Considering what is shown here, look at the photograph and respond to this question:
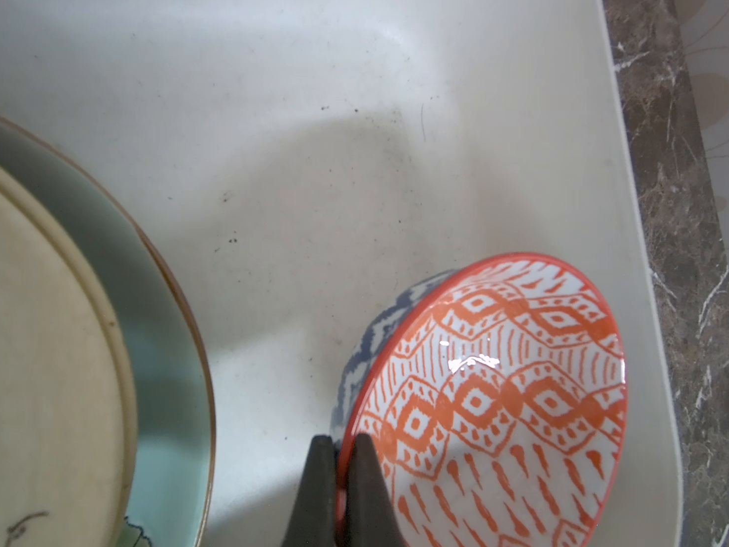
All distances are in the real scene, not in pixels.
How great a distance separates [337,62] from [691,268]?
1.233 feet

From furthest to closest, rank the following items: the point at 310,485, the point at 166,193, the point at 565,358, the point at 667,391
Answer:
the point at 667,391 → the point at 565,358 → the point at 166,193 → the point at 310,485

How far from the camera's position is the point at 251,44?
13.4cm

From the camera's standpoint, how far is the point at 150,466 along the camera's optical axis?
0.10m

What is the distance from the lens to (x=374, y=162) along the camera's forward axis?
0.16 meters

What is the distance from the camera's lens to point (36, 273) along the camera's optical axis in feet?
0.22

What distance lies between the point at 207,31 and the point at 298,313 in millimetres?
113

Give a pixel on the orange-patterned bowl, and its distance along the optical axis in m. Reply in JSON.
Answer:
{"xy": [485, 405], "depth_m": 0.154}

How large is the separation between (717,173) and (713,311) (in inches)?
6.57

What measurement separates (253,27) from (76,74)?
0.225ft

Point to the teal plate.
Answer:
(171, 338)

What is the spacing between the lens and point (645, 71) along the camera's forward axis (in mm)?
309

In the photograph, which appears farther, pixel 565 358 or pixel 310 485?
pixel 565 358

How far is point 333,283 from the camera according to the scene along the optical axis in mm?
150

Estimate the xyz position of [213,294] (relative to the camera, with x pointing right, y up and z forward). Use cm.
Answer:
(-5.9, -0.8, 12.6)

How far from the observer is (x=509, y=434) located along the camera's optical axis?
152mm

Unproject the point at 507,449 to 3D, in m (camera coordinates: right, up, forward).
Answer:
(0.061, -0.070, 0.150)

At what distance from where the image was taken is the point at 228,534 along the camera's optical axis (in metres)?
0.13

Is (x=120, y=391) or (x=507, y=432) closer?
(x=120, y=391)
